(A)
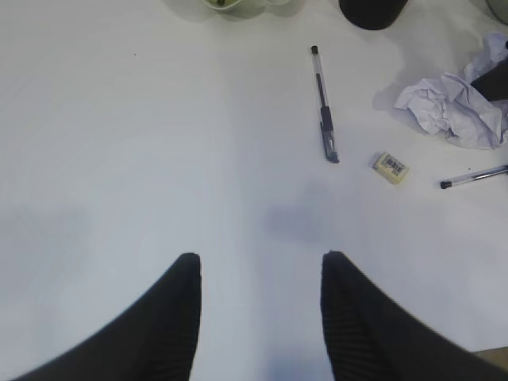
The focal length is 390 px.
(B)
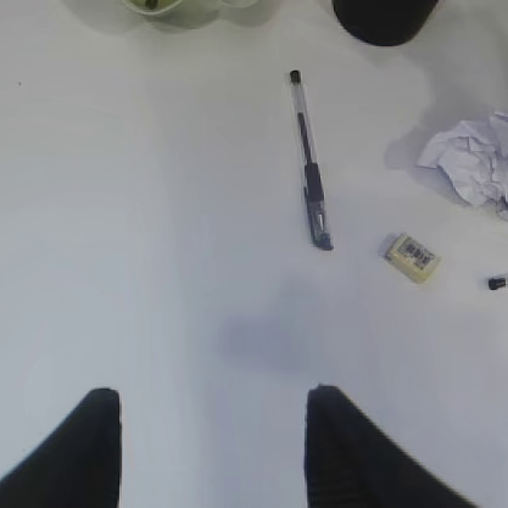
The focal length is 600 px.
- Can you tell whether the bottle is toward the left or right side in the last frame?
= right
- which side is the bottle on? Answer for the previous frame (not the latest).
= right
